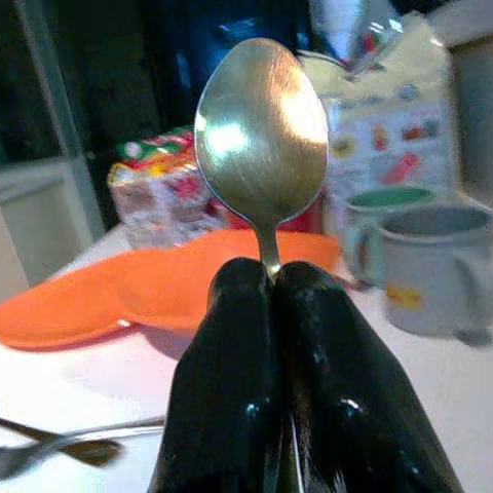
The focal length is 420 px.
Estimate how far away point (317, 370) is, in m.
0.06
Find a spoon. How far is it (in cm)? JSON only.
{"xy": [260, 134], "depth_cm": 12.2}
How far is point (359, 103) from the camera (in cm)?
44.9
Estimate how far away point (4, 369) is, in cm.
38.7
